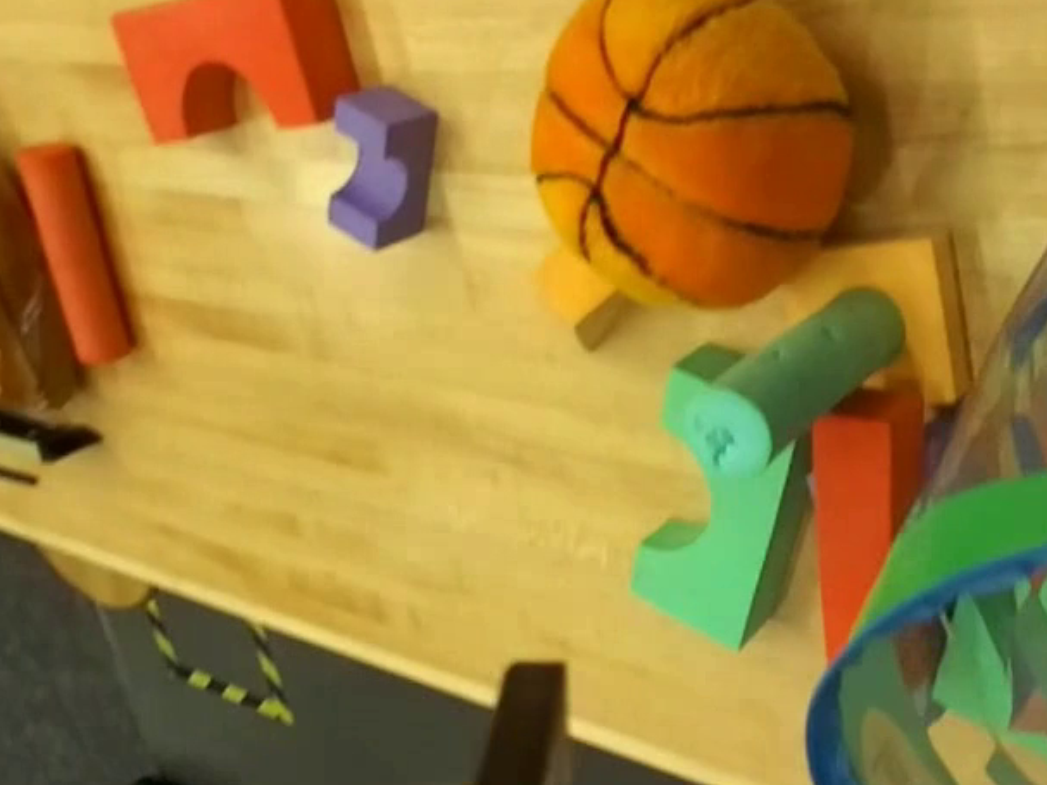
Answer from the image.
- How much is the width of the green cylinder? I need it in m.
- ~0.034 m
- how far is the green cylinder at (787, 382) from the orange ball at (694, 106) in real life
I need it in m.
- ~0.109 m
